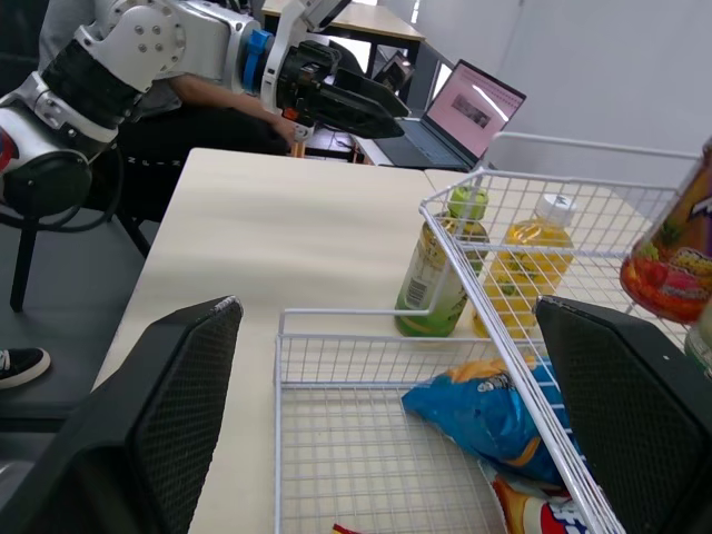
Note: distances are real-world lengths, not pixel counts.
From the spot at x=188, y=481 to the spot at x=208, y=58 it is 36 centimeters.
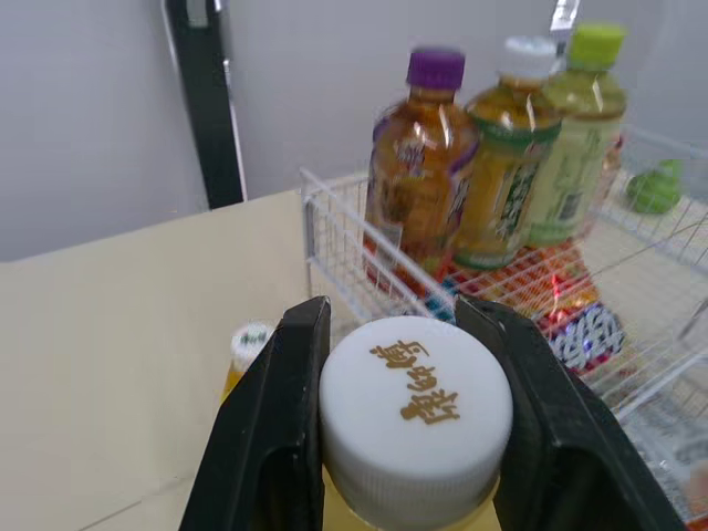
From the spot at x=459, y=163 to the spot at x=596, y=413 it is 19 centimeters.
